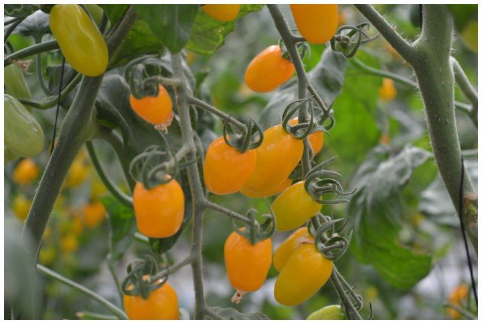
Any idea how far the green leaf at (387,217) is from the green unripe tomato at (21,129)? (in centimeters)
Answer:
34.0 centimeters
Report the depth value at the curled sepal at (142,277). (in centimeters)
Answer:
41.4 centimeters
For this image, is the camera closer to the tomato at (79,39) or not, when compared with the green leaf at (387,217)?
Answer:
Yes
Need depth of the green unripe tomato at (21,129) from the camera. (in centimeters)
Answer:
49.4 centimeters
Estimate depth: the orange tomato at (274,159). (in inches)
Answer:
17.2 inches
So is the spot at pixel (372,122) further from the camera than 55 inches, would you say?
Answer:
No
